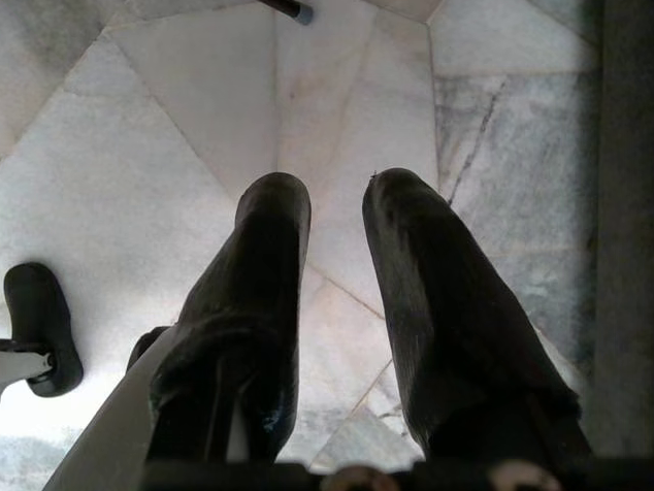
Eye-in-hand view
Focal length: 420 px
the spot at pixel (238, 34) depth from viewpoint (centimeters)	61.4
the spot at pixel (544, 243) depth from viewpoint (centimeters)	67.1
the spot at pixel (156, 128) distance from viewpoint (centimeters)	60.9
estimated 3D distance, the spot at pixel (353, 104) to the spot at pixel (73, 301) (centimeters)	50.3
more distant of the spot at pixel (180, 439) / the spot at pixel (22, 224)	spot at pixel (22, 224)
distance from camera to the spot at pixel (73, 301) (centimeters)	60.9
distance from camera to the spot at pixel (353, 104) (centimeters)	63.4
